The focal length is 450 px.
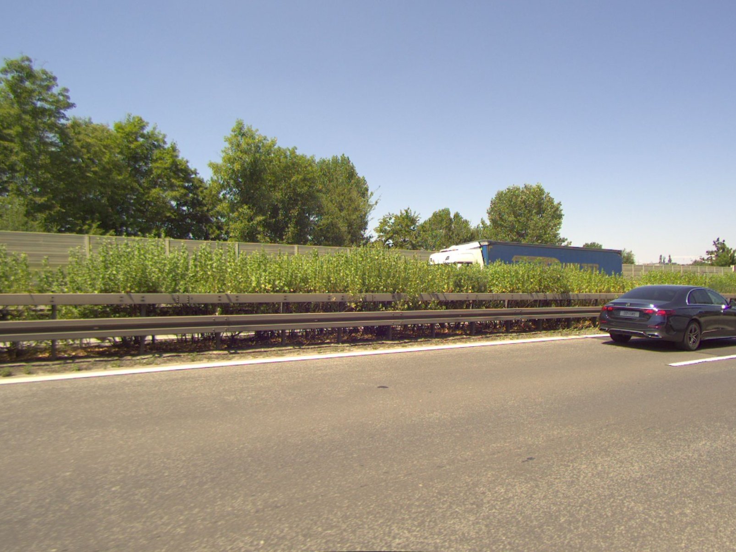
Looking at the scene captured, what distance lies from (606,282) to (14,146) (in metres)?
33.6

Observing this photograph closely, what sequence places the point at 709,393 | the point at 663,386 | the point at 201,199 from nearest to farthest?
1. the point at 709,393
2. the point at 663,386
3. the point at 201,199

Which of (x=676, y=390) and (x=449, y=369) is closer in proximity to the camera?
(x=676, y=390)

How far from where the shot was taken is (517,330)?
12555 mm

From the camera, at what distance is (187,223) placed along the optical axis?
3710 cm

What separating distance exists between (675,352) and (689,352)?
0.26 m

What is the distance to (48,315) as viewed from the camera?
7.67 m

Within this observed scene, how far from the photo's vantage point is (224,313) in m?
8.73

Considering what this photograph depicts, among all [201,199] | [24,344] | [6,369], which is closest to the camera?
[6,369]

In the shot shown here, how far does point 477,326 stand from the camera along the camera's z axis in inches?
497

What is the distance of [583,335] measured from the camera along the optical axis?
9.60 meters

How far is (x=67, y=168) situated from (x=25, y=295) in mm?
27726

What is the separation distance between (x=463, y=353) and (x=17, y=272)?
800cm

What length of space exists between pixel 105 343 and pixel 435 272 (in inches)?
304

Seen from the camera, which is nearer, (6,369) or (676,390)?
(676,390)

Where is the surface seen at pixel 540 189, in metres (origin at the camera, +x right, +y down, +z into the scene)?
(21.03, -10.15, 54.72)

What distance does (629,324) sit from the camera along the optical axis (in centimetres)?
923

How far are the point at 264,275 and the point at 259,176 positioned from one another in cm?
2675

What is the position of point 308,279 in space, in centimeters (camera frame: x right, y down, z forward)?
(-137, 8, 1050)

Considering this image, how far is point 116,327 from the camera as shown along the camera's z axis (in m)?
7.83

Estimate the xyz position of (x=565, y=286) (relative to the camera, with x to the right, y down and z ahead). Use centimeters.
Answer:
(636, 34, 1443)

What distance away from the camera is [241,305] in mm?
9678
